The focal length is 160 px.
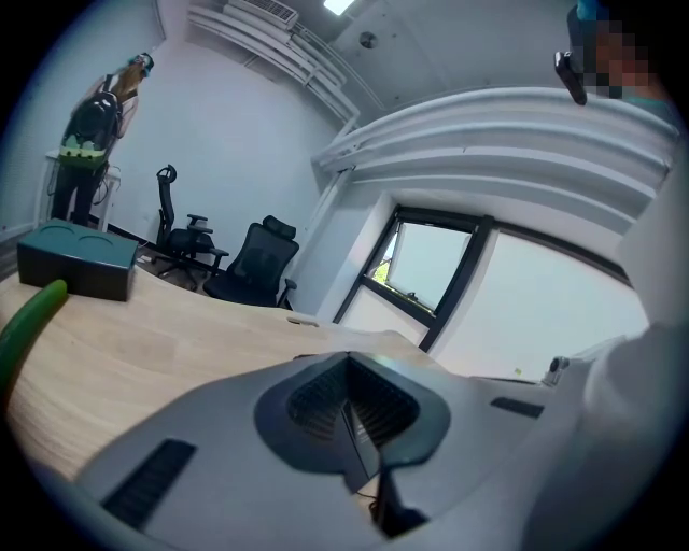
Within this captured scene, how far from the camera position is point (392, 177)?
4.623 ft

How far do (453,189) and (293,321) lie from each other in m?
1.24

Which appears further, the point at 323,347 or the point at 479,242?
the point at 479,242

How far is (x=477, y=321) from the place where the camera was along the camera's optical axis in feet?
2.82

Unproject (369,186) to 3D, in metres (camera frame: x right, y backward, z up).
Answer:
(0.275, -1.621, 0.946)

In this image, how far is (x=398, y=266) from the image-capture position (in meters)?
1.64

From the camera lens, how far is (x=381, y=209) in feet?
4.84

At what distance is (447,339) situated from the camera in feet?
3.13

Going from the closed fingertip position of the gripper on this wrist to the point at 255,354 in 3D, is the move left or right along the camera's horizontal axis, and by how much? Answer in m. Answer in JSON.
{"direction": "left", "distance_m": 0.175}

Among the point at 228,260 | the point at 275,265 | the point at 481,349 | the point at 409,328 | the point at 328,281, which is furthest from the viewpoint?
the point at 228,260

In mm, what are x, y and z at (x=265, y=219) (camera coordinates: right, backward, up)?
(-738, -1391, 517)

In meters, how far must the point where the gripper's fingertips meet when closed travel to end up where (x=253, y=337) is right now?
0.29

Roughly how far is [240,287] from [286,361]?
1074 millimetres

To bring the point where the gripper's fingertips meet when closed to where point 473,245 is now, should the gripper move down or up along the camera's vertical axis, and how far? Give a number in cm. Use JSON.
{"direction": "up", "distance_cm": 24.7}

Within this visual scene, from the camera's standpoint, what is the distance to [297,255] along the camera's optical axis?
1.83m

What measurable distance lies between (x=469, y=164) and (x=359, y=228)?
1.04 metres

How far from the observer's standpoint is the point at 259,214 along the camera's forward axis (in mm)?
1802

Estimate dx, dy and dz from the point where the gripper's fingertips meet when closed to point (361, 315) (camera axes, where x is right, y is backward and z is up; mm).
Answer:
(155, -1428, -351)

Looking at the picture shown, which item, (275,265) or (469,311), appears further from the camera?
(275,265)

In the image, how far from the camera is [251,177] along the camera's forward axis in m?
1.58

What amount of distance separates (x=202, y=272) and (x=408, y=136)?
239.6cm

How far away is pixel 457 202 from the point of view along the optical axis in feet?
3.29

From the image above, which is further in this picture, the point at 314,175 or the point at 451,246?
the point at 314,175

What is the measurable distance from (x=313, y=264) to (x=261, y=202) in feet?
3.28

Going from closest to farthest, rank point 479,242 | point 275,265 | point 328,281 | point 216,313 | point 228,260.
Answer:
point 216,313
point 479,242
point 275,265
point 328,281
point 228,260

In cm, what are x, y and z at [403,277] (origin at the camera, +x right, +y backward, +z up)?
(59.2, -158.2, -3.0)

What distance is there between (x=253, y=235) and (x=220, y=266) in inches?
34.25
